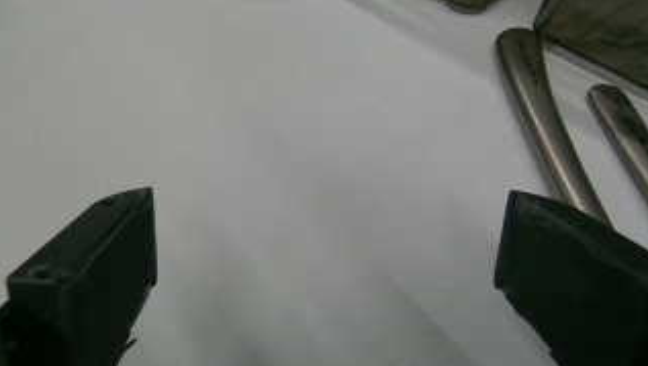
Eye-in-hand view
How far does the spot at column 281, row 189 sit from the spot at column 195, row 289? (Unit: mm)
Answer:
43 mm.
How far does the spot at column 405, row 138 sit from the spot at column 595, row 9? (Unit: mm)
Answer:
85 mm.
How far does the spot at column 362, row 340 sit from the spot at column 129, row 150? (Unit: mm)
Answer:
106 mm.
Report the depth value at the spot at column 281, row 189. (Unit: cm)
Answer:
14.7 cm.
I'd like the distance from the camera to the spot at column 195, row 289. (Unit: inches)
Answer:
4.9 in.
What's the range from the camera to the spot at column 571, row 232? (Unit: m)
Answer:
0.076 m.
